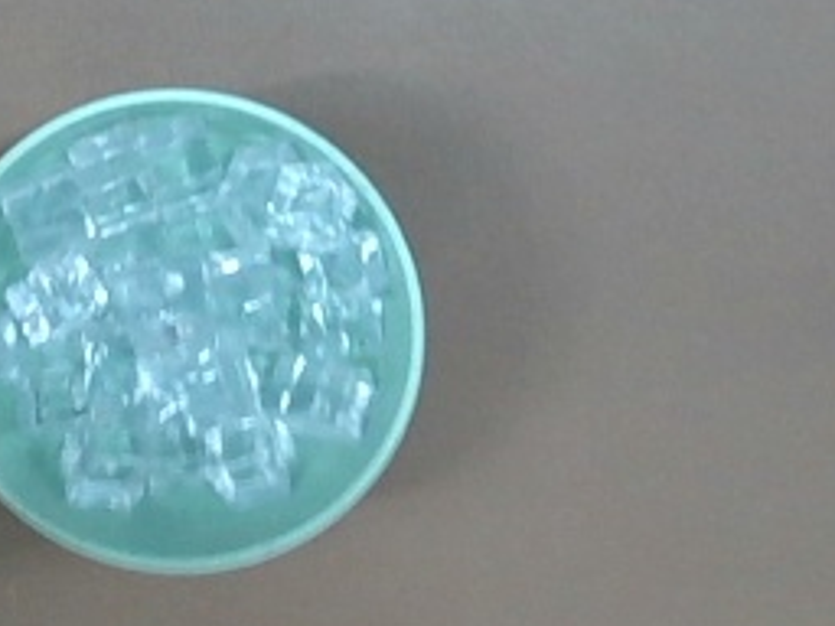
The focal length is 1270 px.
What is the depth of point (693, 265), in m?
0.394
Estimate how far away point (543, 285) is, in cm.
39.5
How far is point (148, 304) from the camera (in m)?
0.355
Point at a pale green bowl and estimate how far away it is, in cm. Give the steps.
Location: (187, 529)
Edge pixels: (176, 89), (176, 572)
Apparent span = 572 − 89 = 483 px
Real span ≈ 13.6 cm
Depth = focal length × real span / apparent span = 1270 × 13.6 / 483 = 35.8 cm
